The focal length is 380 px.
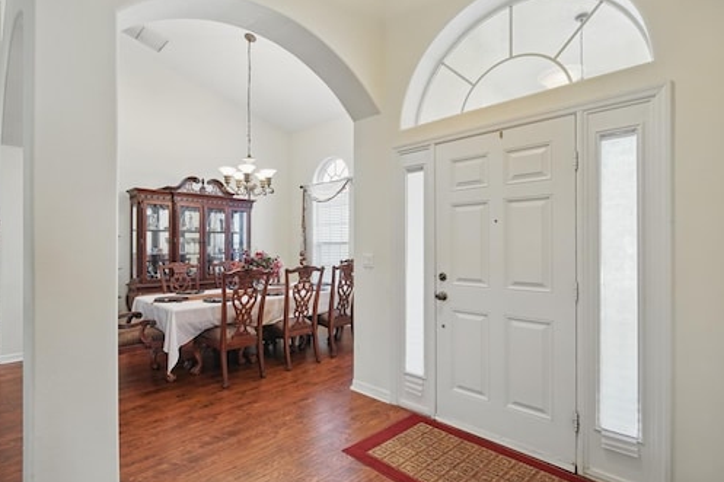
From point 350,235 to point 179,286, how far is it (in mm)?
2710

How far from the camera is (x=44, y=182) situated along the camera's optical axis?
5.01 feet

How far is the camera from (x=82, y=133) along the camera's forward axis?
1624 mm

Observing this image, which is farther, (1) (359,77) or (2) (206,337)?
(2) (206,337)

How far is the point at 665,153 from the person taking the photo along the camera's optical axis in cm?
194

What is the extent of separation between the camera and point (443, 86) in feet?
9.90

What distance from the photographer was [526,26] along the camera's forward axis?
8.42ft

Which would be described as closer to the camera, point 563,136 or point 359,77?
point 563,136

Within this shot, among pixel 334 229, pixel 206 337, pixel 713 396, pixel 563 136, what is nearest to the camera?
pixel 713 396

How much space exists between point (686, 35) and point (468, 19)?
1.31 meters

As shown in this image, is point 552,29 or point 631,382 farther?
point 552,29

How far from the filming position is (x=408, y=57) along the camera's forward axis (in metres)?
3.01

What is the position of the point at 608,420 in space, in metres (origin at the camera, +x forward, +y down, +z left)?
(2.13, 0.96, -1.30)

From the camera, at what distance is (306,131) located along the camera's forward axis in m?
7.09

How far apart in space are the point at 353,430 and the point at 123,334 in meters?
3.46

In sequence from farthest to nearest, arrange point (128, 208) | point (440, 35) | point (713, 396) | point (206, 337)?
1. point (128, 208)
2. point (206, 337)
3. point (440, 35)
4. point (713, 396)

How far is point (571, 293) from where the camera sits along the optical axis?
2.23 metres

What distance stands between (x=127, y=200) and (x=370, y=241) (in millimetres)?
4183

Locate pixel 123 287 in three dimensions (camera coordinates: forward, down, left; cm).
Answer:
(541, 68, 351)

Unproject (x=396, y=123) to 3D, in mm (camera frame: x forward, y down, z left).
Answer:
(3065, -928, -262)

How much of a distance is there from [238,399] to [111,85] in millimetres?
2441

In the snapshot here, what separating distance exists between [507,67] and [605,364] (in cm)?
191

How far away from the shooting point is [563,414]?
2.25 m
